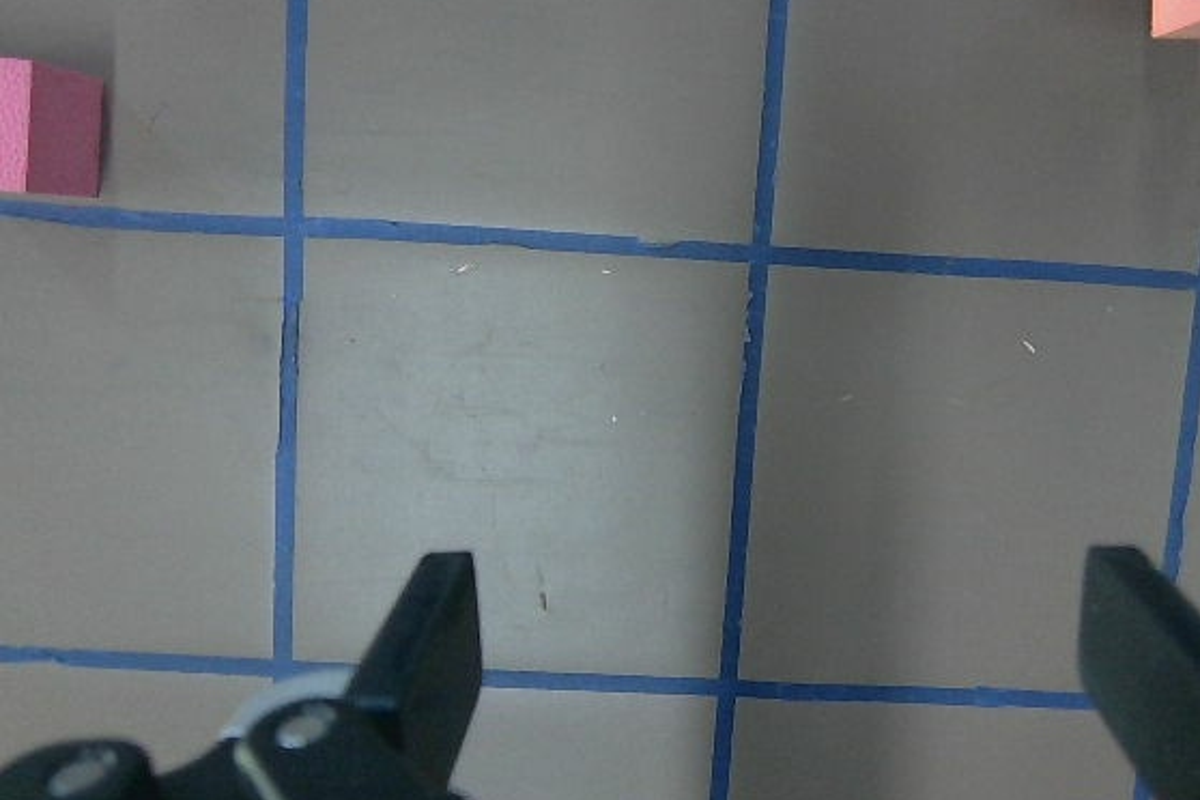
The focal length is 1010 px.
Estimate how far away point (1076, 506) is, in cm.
54.9
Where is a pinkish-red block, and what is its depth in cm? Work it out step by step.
Location: (50, 104)
Edge pixels: (51, 65), (51, 192)
Size in the image = 192 - 65 = 127 px
Real size ≈ 6.1 cm
Depth = focal length * real size / size in the image = 1010 * 6.1 / 127 = 48.5 cm
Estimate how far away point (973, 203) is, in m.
0.528
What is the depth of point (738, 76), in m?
0.517
